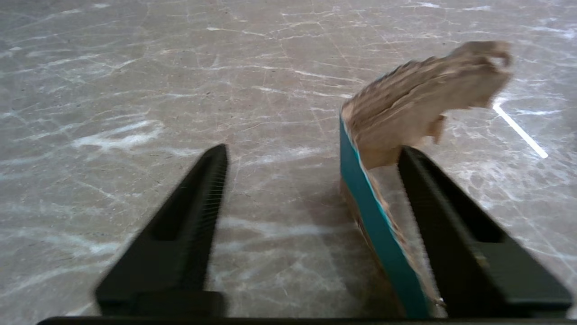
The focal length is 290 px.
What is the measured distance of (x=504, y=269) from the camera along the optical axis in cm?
6.6

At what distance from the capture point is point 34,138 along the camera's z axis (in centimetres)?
15.0

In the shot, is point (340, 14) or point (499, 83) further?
point (340, 14)

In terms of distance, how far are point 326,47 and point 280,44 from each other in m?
0.032

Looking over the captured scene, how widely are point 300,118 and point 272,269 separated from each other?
0.083 meters

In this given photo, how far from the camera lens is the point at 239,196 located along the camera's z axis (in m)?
0.132

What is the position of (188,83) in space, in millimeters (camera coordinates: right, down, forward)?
(-59, -50, 178)

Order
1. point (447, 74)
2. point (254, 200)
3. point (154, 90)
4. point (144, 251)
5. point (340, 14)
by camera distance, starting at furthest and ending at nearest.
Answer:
point (340, 14)
point (154, 90)
point (254, 200)
point (447, 74)
point (144, 251)

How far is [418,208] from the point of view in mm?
99

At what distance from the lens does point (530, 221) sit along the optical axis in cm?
12.7

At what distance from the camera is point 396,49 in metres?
0.202

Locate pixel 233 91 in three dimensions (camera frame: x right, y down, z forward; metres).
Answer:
(-0.031, -0.044, 0.174)

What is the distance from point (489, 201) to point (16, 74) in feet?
0.898

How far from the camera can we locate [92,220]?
4.90 inches

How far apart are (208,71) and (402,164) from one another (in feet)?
0.433

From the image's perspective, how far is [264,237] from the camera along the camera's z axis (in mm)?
121

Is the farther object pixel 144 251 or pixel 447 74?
pixel 447 74

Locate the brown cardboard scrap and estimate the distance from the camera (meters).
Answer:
(419, 104), 0.105 meters
